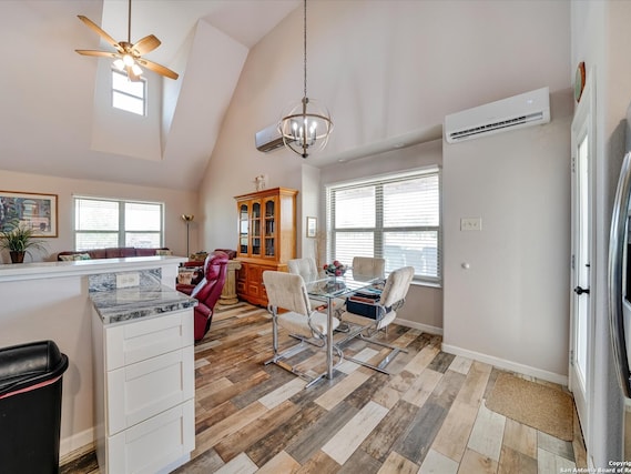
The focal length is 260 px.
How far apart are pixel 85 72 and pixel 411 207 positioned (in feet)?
18.8

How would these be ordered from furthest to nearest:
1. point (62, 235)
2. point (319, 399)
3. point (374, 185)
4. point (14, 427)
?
point (62, 235), point (374, 185), point (319, 399), point (14, 427)

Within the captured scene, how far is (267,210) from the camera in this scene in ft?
14.9

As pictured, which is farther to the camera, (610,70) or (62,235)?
(62,235)

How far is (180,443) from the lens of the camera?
4.46ft

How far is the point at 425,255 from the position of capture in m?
3.57

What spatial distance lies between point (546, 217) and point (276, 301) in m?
2.47

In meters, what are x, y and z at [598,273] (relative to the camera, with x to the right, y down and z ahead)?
(1.29, 0.17, 1.27)

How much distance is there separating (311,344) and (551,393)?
2091mm

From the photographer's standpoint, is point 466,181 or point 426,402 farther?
point 466,181

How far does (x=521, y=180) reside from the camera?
8.04 feet

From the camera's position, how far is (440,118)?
113 inches

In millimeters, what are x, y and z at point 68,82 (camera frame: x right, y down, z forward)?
(-4172, -2591, 4081)

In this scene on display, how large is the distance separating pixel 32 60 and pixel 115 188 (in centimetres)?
262

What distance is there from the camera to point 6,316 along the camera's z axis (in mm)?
1225

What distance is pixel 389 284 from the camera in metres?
2.35

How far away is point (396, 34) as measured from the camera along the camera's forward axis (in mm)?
3159

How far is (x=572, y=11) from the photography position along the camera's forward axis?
2.18m

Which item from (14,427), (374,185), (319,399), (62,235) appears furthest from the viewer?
(62,235)

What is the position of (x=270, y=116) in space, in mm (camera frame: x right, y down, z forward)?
(-864, -2235, 4725)

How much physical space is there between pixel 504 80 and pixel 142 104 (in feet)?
21.3

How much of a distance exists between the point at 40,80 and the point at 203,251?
422 centimetres
